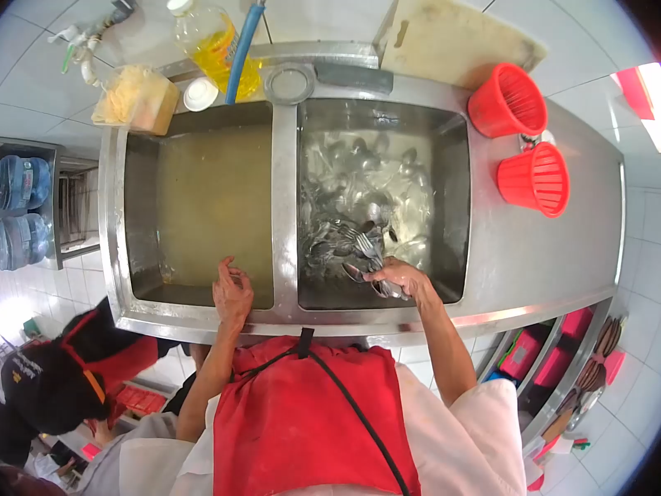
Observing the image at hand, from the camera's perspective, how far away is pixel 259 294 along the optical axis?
665 millimetres

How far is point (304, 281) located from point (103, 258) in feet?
1.837

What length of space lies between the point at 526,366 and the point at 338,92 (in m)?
1.902

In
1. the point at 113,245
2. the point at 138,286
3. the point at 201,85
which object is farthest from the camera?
the point at 138,286

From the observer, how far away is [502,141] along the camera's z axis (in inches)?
19.72

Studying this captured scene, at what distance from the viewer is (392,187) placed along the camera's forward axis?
0.708 m

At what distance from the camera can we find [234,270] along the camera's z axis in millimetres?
542

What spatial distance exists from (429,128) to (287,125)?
0.433 meters

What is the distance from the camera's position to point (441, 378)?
0.389 metres

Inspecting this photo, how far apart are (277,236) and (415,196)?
42.3 centimetres

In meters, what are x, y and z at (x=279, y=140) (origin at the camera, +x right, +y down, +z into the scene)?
(-0.102, -0.219, 0.475)

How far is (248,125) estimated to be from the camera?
0.609 m

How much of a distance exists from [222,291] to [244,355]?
14.8 centimetres

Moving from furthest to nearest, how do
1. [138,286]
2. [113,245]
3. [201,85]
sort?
[138,286] → [113,245] → [201,85]

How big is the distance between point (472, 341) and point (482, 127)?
1.571 m

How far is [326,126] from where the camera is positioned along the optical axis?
0.662m

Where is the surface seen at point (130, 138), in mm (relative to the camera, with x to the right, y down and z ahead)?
(-507, -283, 452)

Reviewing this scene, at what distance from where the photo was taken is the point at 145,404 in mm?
1086

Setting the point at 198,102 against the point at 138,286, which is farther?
the point at 138,286

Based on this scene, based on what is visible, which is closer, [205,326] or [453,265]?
[205,326]

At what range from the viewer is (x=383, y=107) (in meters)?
0.635

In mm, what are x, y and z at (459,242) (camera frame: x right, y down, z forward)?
(324, -13, 577)

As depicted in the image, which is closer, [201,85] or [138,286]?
[201,85]
